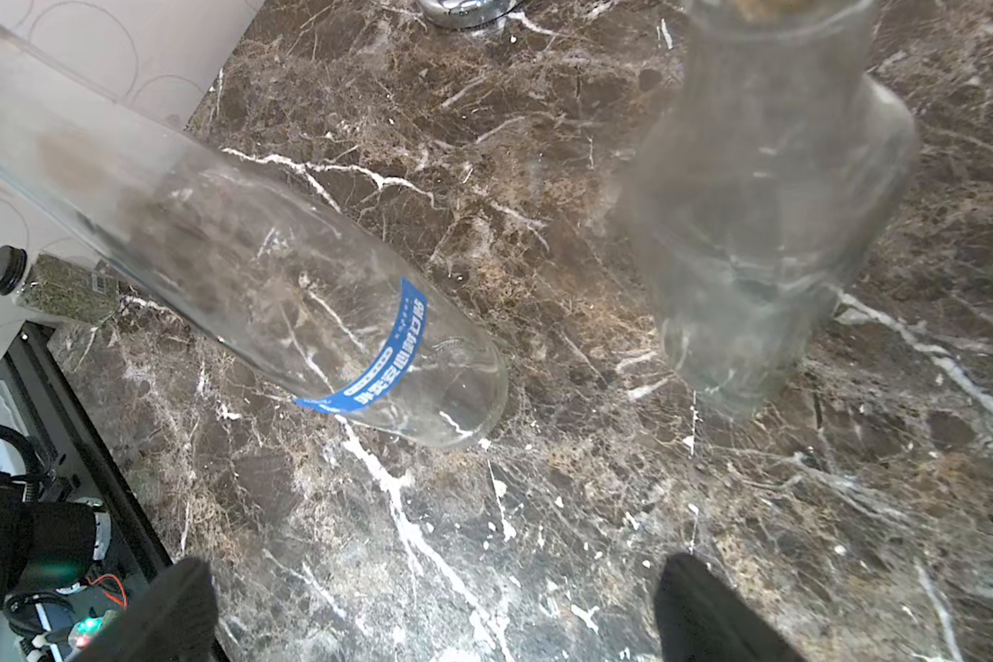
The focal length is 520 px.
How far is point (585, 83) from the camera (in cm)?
38.1
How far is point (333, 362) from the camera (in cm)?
18.2
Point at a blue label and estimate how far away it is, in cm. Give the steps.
Pixel: (379, 365)
Endpoints: (328, 412), (427, 299)
Span in the image = sqrt((427 - 328)^2 + (412 - 299)^2) = 150 px
True span ≈ 5.6 cm
Depth = focal length * true span / span in the image = 520 * 5.6 / 150 = 19.4 cm
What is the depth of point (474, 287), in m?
0.369
